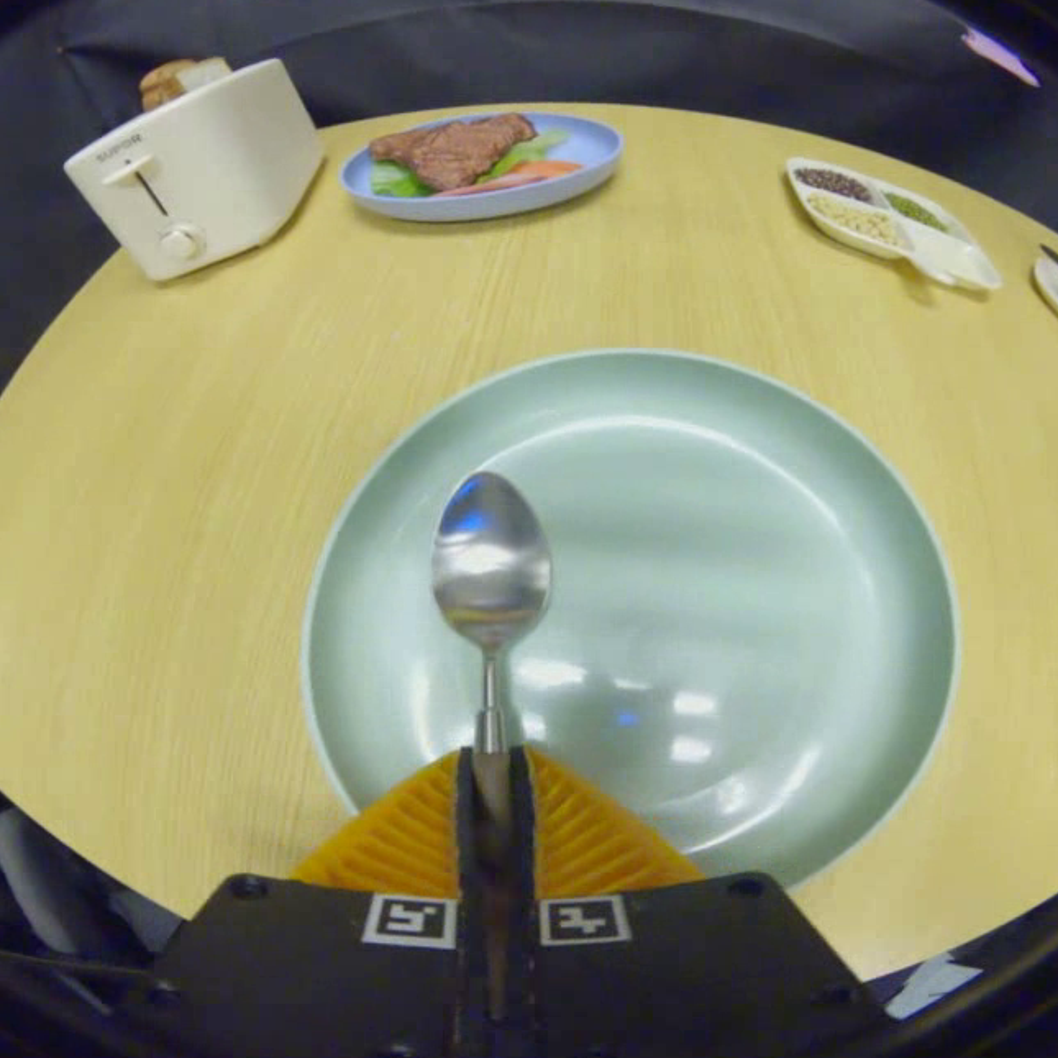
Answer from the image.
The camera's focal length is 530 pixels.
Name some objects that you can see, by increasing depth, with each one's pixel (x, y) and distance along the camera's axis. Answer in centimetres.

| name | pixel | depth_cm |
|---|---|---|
| light green plate | [747, 637] | 15.6 |
| cooked steak | [451, 155] | 27.7 |
| blue oval plate | [594, 145] | 28.9 |

